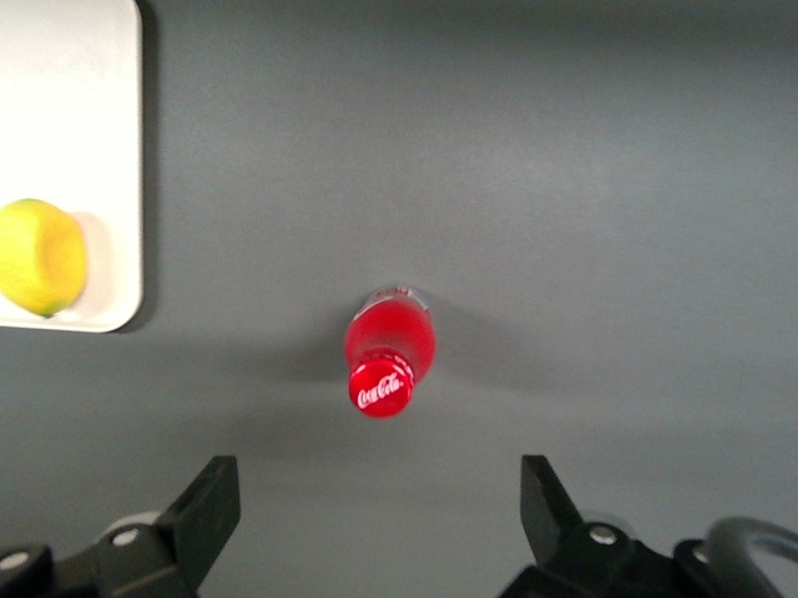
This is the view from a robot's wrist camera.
If the coke bottle seen at (x=392, y=361) were nudged slightly leftward in the image, would it get farther sideways from the yellow lemon?
No
If the cap seen at (x=380, y=383) is to end up where the yellow lemon is now, must it go left or right in the camera view?
Left
To stretch a string straight from the camera to one object, which needs the shorter string, the cap seen at (x=380, y=383) or the yellow lemon?
The cap
